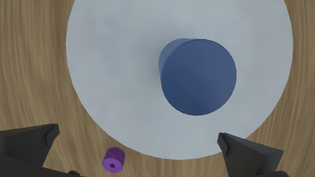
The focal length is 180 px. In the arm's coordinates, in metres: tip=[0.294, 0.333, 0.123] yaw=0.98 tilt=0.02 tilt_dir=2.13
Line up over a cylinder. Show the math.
Cylinder: at (196, 75)
Spot straight below the gripper: (142, 97)
Offset right in the picture ~ 0.036 m
Offset up in the picture ~ 0.038 m
Picture right, in the arm's axes = (cos(yaw), sin(yaw)) = (cos(0.98), sin(0.98)) = (0.557, 0.830)
Picture up, in the arm's axes = (-sin(yaw), cos(yaw)) = (-0.830, 0.557)
Move = offset right * picture right + offset up * picture up = 0.036 * (0.557, 0.830) + 0.038 * (-0.830, 0.557) = (-0.011, 0.051) m
New position = tip + move = (0.294, 0.333) + (-0.011, 0.051) = (0.283, 0.384) m
Distance to move = sqrt((-0.011)**2 + 0.051**2) = 0.052 m
Lined up already (within 0.02 m)? 0.052 >= 0.02, so no
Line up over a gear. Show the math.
Gear: at (115, 158)
Spot straight below the gripper: (142, 97)
Offset right in the picture ~ -0.027 m
Offset up in the picture ~ -0.065 m
Picture right, in the arm's axes = (cos(yaw), sin(yaw)) = (cos(0.98), sin(0.98)) = (0.557, 0.830)
Picture up, in the arm's axes = (-sin(yaw), cos(yaw)) = (-0.830, 0.557)
Move = offset right * picture right + offset up * picture up = -0.027 * (0.557, 0.830) + (-0.065) * (-0.830, 0.557) = (0.039, -0.059) m
New position = tip + move = (0.294, 0.333) + (0.039, -0.059) = (0.333, 0.274) m
Distance to move = sqrt(0.039**2 + (-0.059)**2) = 0.071 m
Lined up already (within 0.02 m)? 0.071 >= 0.02, so no
